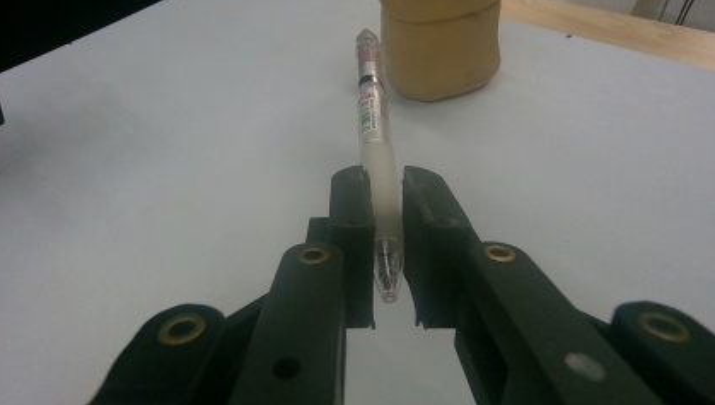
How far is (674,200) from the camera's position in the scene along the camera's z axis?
0.19 metres

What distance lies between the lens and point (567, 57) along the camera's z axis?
28.1cm

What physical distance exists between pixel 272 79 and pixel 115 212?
0.15 meters

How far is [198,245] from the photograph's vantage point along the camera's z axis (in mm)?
206

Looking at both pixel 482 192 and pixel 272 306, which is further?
pixel 482 192

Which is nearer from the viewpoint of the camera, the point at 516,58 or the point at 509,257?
the point at 509,257

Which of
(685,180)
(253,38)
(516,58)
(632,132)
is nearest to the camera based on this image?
(685,180)

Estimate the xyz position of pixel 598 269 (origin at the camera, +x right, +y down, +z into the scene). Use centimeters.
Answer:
(11.5, 3.2, 17.6)

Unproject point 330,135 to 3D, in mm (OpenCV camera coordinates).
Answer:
(-19, -45, 253)

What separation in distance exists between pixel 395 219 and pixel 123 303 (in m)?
0.16

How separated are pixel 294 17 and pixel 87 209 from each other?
25.6cm

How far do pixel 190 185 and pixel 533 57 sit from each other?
0.27m

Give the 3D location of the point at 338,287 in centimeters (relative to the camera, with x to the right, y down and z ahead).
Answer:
(-0.3, 1.5, 6.6)

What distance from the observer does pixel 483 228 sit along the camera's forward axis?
7.68 inches

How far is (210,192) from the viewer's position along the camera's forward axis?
23.0 cm

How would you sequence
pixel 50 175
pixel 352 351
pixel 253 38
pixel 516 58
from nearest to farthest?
pixel 352 351 → pixel 50 175 → pixel 516 58 → pixel 253 38

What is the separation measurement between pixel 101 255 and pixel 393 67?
217mm

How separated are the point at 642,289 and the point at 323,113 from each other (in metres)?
0.21

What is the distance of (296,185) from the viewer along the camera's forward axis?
22.8 cm

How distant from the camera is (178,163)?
0.25 metres

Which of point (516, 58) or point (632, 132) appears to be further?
point (516, 58)

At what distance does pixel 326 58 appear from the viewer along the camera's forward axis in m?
0.31

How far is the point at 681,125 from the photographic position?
22.4 cm
